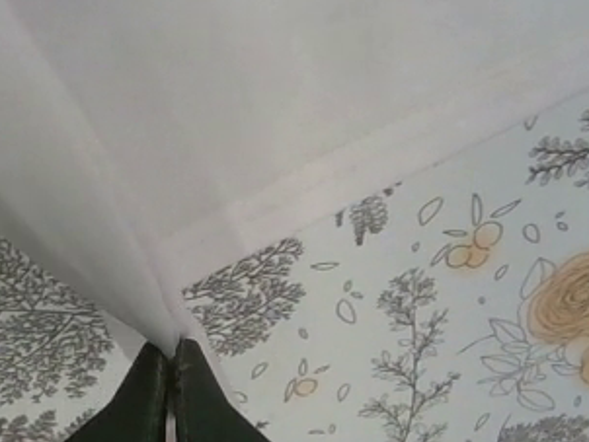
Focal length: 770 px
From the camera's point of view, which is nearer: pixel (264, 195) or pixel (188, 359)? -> Pixel (188, 359)
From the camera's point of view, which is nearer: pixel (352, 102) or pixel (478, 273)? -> Pixel (352, 102)
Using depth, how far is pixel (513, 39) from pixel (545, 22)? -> 0.3 in
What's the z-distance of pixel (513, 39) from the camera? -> 7.5 in
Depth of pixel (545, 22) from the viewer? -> 7.5 in
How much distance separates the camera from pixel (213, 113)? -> 6.9 in
